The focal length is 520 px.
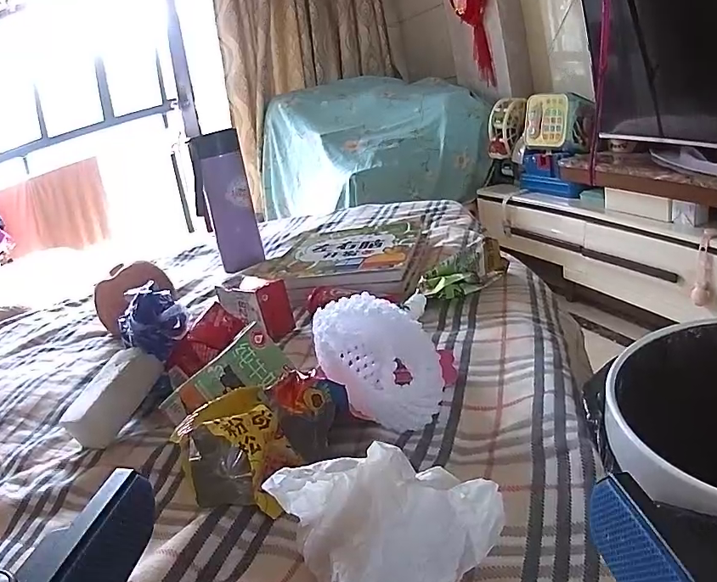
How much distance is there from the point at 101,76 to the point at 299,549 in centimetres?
425.5

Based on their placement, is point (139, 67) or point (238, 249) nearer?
point (238, 249)

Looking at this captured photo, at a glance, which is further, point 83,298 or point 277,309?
point 83,298

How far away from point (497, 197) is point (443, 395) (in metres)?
1.596

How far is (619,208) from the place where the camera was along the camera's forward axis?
1337mm

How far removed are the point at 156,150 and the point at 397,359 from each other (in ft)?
13.314

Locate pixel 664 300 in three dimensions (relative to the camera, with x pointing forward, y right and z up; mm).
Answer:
(1200, 797, -15)

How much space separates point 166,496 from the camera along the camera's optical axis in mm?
277

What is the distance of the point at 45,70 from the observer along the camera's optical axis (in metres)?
3.281

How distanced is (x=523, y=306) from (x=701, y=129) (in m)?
1.193

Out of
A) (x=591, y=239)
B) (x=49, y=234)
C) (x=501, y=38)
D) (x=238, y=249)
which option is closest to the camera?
(x=238, y=249)

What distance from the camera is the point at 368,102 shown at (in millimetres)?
2186

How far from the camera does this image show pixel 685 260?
3.627 feet

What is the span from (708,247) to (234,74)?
7.362ft

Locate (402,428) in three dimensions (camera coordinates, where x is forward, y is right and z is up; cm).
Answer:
(29.3, 2.5, -7.8)

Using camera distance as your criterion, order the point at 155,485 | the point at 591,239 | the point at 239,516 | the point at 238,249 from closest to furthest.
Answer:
the point at 239,516 → the point at 155,485 → the point at 238,249 → the point at 591,239

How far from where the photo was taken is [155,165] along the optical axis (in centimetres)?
382.8

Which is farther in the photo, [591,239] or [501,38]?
[501,38]

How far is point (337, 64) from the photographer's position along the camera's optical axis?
105.32 inches

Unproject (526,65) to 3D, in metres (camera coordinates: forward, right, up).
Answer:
(1.939, 0.682, 0.937)

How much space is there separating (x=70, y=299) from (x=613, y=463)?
76.1cm

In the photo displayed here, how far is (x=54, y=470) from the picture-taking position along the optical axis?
30.7cm

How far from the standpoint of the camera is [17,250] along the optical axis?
3320 millimetres
